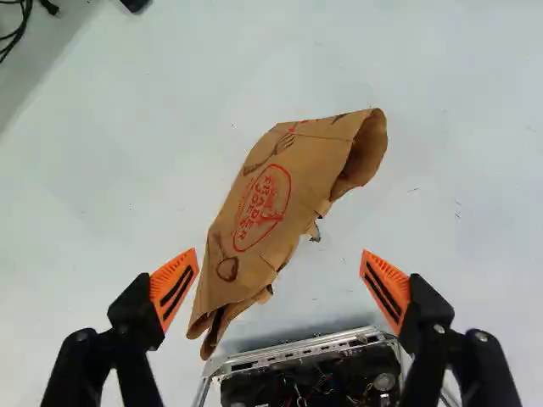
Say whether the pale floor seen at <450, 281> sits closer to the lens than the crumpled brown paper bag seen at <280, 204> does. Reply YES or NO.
NO.
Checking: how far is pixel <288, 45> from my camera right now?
About 49.5 centimetres.
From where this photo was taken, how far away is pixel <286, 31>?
About 48.9 centimetres.
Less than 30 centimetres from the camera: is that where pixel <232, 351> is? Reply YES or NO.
NO.
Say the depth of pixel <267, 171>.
About 38.3 centimetres.
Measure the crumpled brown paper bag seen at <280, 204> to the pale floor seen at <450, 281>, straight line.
About 63.3 centimetres.
